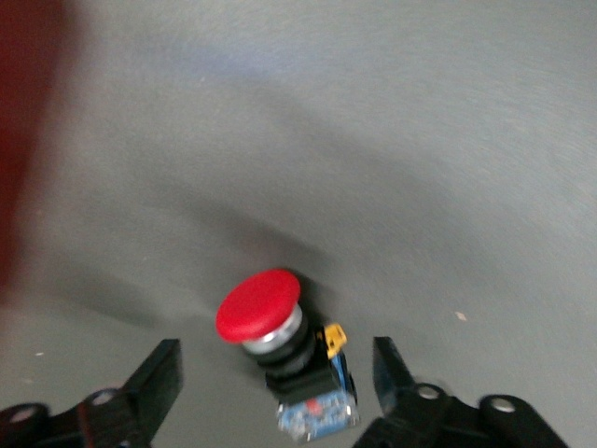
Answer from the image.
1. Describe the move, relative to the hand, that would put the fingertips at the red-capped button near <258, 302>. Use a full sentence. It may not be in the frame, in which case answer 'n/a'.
The move that takes the tool tip to the red-capped button near <258, 302>, in its own frame, is 1 cm to the left, 3 cm up and 2 cm back.
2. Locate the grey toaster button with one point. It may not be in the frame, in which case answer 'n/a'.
n/a
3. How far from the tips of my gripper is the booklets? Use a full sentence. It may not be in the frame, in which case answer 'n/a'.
n/a
